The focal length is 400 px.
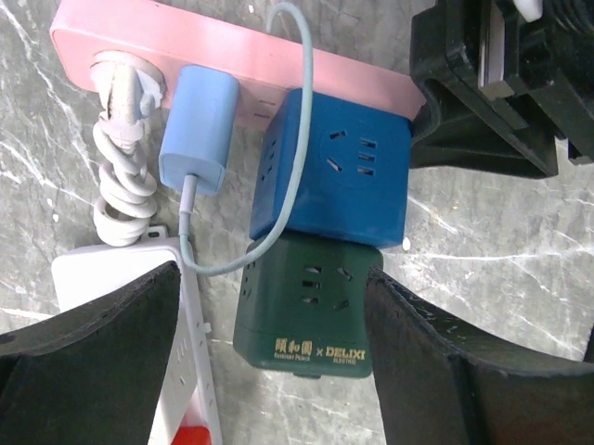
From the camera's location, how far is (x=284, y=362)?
160 mm

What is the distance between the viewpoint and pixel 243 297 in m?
0.187

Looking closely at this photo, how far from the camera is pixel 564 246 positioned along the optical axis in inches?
10.21

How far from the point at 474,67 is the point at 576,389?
0.301 ft

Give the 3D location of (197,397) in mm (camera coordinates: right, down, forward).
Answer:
(-61, 107, 242)

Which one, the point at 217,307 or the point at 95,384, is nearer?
the point at 95,384

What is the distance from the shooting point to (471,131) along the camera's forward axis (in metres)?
0.172

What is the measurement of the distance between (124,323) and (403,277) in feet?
0.657

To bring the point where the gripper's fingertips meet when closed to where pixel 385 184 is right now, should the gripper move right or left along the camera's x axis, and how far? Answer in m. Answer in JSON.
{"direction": "right", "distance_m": 0.047}

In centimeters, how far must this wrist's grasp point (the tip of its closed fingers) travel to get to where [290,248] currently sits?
1.8

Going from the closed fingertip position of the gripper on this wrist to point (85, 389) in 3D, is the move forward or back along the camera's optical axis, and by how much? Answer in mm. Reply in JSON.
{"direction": "back", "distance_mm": 70}

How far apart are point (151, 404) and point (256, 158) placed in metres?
0.163

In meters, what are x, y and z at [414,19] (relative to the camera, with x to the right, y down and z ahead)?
(0.035, -0.061, 0.121)

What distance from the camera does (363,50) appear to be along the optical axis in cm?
23.9

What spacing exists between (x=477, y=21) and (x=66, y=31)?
0.511 ft

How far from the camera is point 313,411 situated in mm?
278

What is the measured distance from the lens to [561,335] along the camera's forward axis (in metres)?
0.269

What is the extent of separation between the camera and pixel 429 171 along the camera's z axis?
0.251m

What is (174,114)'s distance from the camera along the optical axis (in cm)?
16.5

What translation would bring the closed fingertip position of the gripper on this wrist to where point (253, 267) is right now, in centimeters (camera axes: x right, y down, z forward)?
(-1.0, 0.2, 3.2)

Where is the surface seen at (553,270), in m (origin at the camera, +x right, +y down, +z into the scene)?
(0.167, 0.031, 0.262)

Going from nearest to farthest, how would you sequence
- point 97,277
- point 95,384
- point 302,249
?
point 95,384 < point 302,249 < point 97,277

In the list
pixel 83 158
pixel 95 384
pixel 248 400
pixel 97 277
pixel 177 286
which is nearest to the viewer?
pixel 95 384

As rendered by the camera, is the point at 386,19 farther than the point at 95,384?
Yes

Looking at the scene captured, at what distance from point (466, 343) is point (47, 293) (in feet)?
0.899

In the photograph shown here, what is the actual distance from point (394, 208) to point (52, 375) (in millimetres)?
138

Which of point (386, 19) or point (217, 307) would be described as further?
point (217, 307)
